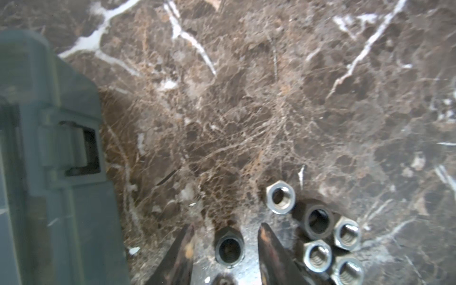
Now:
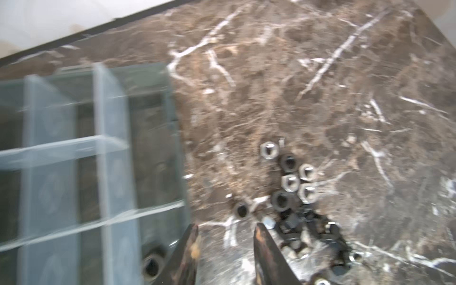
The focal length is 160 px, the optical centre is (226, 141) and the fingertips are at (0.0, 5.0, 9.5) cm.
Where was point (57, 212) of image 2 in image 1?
out of view
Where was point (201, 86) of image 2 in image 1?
[154, 75]
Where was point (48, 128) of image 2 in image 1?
out of view
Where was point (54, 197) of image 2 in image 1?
out of view
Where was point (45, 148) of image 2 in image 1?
out of view
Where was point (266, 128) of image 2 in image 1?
[274, 152]
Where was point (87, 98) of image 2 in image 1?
out of view
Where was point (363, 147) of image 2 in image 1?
[438, 176]
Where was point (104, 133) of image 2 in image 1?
out of view
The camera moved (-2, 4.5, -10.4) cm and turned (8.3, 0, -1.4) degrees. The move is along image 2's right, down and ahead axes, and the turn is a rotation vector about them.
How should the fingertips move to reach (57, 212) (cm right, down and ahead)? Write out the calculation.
Same point in image 1: out of view, so can't triangulate
Depth ≈ 15.7 cm
Right of the camera ≈ -16.6 cm
Down from the camera ≈ 6.6 cm
Offset = (right, down, depth) − fingertips = (-16.6, 6.6, 15.7) − (0.0, 5.0, 9.5) = (-16.6, 1.6, 6.2) cm
If I closed now, would that point be between the fingertips? no
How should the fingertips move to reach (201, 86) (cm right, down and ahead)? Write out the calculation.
Same point in image 1: (154, 75)
Lens distortion: small
Corrected for the turn = (154, 75) rotated by (-8.3, 0, 1.4) degrees = (159, 99)
Parallax in x = 159 − 201 = -42 px
Pixels from centre = 159 − 226 = -67 px
Depth = (focal length × move right − pixels from centre × move ahead) / parallax = (160 × (-2) − (-67) × (-10.4)) / (-42) = (-320 − 696.8) / (-42) = -1016.8 / (-42) = 24.2 cm
Right of the camera ≈ -3.7 cm
Down from the camera ≈ -7.8 cm
Offset = (right, down, depth) − fingertips = (-3.7, -7.8, 24.2) − (0.0, 5.0, 9.5) = (-3.7, -12.8, 14.7) cm
If I closed now, would that point be between the fingertips? no
